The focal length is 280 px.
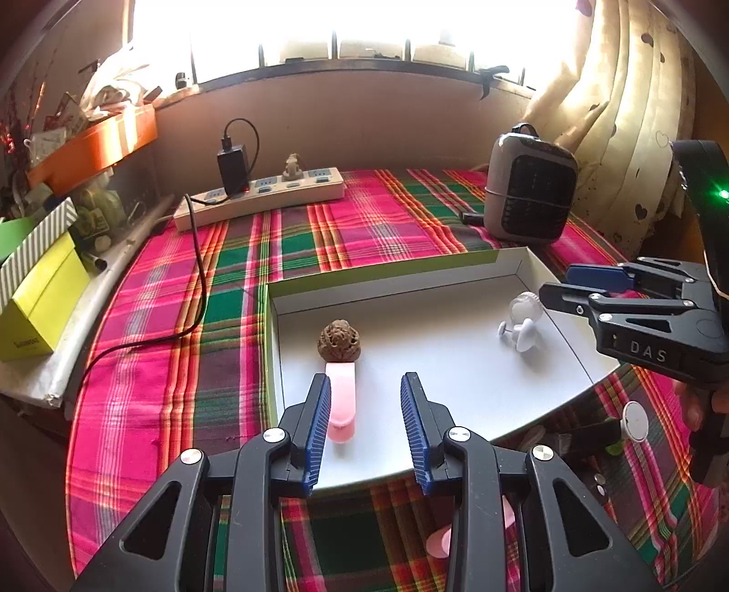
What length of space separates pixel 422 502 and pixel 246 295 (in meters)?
0.215

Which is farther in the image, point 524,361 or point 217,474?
point 524,361

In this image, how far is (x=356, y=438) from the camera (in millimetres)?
155

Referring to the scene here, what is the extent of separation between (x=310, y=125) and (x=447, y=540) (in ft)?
1.937

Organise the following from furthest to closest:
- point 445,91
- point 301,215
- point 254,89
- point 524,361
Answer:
point 445,91
point 254,89
point 301,215
point 524,361

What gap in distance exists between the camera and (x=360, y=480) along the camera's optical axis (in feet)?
0.354

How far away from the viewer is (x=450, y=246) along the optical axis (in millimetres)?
293

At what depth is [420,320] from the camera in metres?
0.217

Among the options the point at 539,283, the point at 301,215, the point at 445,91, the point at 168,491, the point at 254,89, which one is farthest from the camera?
the point at 445,91

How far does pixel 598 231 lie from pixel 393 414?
88.3 centimetres

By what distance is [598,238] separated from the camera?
1.145ft

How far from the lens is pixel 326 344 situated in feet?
0.574

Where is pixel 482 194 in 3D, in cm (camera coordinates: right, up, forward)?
(19.9, 19.4, 41.5)

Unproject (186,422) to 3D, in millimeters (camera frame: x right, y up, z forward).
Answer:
(-123, -78, 155)

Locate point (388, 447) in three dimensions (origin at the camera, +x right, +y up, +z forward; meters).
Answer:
(0.014, -0.081, 0.151)

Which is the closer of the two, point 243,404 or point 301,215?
point 243,404

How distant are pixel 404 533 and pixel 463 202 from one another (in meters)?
0.408

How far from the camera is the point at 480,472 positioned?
0.060m

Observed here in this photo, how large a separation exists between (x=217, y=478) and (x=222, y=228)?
344 millimetres

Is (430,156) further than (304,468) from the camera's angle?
Yes

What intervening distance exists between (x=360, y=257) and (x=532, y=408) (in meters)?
0.204

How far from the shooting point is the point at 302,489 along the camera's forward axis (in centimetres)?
6.5

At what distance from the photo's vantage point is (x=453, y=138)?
48.6 centimetres
